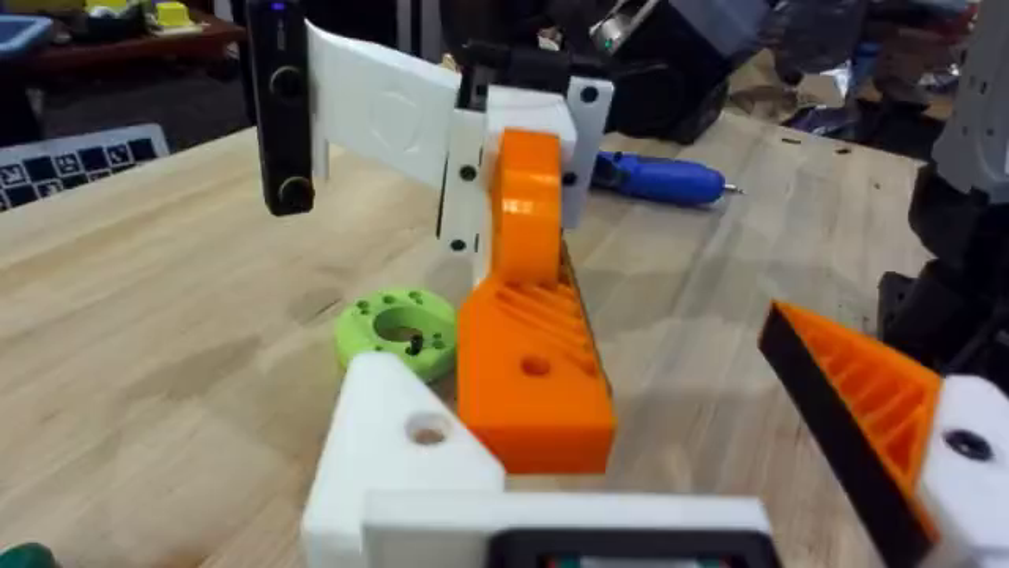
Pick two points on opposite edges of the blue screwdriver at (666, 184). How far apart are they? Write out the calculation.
Actual size ≈ 4.3 cm
Edge pixels: (664, 200), (670, 160)
Size in the image = √((670 − 664)² + (200 − 160)²) = 40 px
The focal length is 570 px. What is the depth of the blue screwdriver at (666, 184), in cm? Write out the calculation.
Depth = focal length × actual size / size in the image = 570 × 4.3 / 40 = 61.3 cm
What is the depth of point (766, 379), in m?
0.419
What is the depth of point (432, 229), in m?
0.548
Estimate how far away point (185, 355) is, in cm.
38.7
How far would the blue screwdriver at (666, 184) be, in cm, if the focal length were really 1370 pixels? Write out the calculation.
Depth = focal length × actual size / size in the image = 1370 × 4.3 / 40 = 147.3 cm
